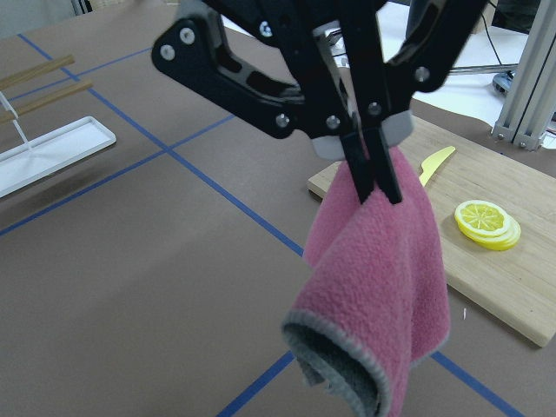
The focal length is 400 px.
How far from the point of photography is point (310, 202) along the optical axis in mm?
553

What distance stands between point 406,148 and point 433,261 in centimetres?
42.5

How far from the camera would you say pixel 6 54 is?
1.020 m

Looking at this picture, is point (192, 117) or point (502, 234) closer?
point (502, 234)

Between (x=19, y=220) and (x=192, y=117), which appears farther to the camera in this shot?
(x=192, y=117)

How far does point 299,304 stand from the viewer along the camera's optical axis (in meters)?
0.160

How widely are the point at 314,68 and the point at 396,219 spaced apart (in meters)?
0.074

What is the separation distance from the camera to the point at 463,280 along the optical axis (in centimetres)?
43.1

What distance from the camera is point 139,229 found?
537 mm

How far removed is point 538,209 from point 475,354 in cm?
22.3

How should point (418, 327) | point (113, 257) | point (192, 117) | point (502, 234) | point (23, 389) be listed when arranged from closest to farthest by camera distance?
1. point (418, 327)
2. point (23, 389)
3. point (502, 234)
4. point (113, 257)
5. point (192, 117)

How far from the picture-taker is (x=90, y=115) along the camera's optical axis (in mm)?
768

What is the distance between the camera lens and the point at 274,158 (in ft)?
2.067

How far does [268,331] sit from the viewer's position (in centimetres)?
41.7

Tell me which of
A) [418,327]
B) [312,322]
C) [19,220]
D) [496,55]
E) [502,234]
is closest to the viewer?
[312,322]

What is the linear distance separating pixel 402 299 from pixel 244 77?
0.115 meters

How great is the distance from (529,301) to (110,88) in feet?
2.706

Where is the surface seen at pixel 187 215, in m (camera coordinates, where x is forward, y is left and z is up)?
(0.550, 0.126, -0.012)

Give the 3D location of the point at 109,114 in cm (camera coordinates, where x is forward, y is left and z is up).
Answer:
(76.6, 32.4, 17.7)

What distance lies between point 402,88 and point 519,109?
20.78 inches

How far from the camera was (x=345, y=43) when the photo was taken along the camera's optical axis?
0.147 metres

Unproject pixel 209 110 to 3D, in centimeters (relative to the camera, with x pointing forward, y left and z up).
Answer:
(74.9, 12.9, 18.0)
